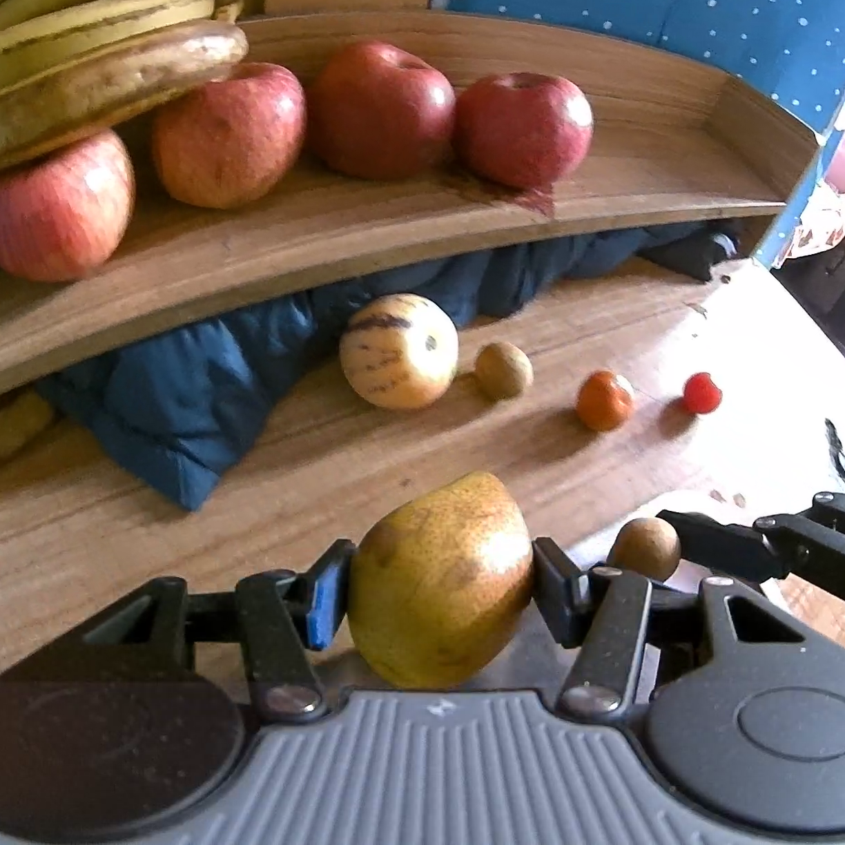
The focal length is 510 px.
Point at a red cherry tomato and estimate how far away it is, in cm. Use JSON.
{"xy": [700, 391], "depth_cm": 25.1}
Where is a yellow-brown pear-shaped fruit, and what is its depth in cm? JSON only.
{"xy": [443, 572], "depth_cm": 11.3}
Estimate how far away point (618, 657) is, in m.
0.068
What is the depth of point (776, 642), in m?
0.067
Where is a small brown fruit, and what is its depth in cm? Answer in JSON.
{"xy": [646, 547], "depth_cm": 15.9}
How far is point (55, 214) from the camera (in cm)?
11.9
